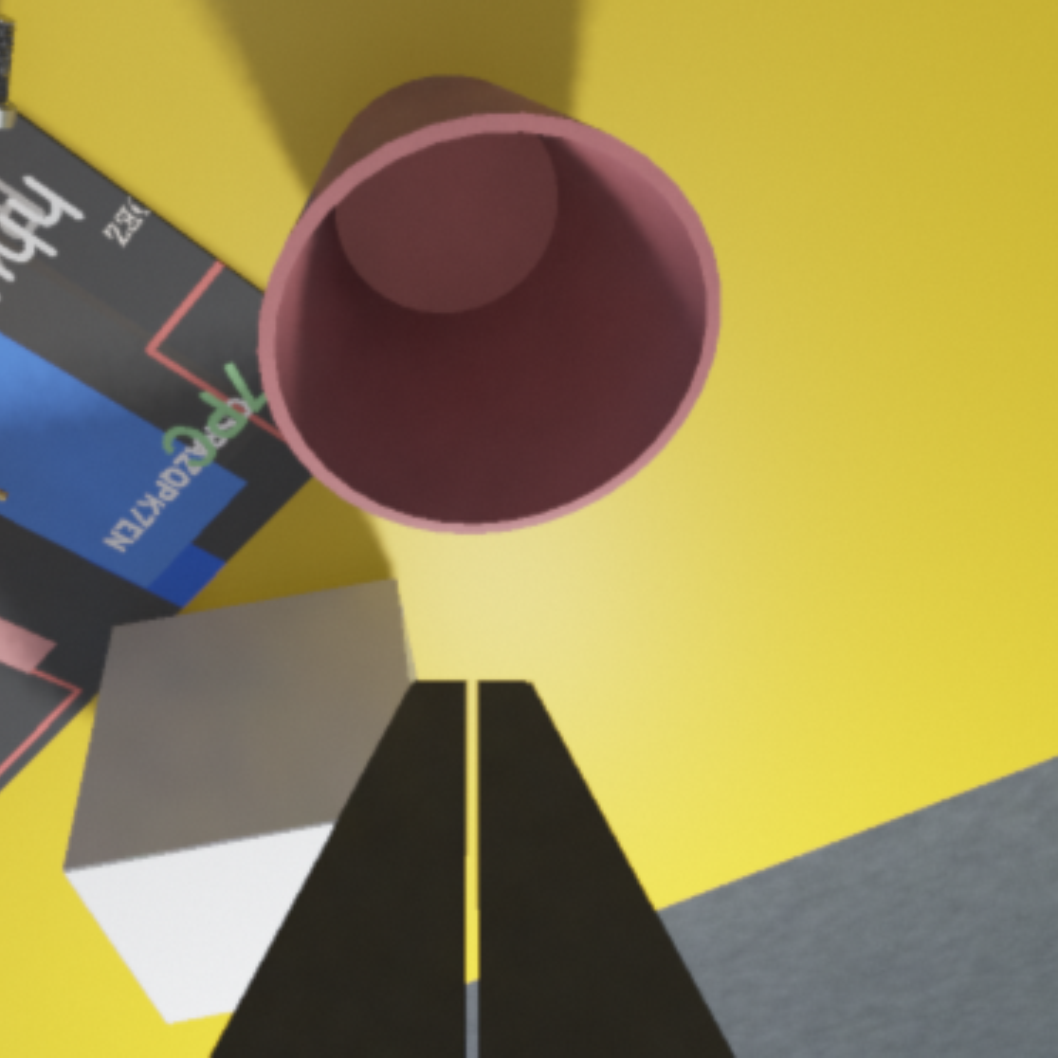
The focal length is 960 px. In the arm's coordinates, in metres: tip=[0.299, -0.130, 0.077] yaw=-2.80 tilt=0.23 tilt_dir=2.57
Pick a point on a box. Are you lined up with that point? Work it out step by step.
Box: at (226, 777)
Spot straight below the gripper: (377, 186)
Gap right in the image ~ -0.056 m
Gap up in the image ~ -0.139 m
Image right, in the arm's axes = (cos(yaw), sin(yaw)) = (cos(-2.80), sin(-2.80)) = (-0.942, -0.335)
Image up, in the arm's axes = (-sin(yaw), cos(yaw)) = (0.335, -0.942)
Move = gap right * image right + gap up * image up = -0.056 * (-0.942, -0.335) + (-0.139) * (0.335, -0.942) = (0.006, 0.150) m
Goal = tip + move = (0.299, -0.130) + (0.006, 0.150) = (0.305, 0.020) m
Distance to move = sqrt(0.006**2 + 0.150**2) = 0.150 m
Lined up (within 0.02 m)? 0.150 >= 0.02, so no
